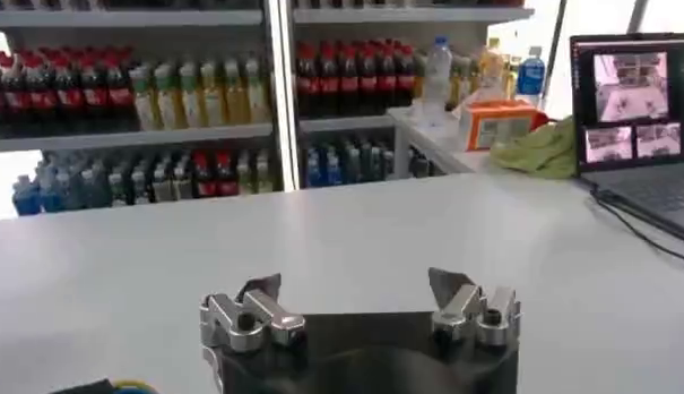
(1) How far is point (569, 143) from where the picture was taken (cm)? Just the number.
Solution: 67.4
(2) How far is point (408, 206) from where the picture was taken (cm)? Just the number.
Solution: 57.6
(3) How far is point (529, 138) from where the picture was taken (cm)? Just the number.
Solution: 69.4
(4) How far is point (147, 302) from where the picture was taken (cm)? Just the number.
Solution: 38.3
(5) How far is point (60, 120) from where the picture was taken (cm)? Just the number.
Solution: 120.2
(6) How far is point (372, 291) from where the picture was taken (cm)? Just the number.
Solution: 39.6
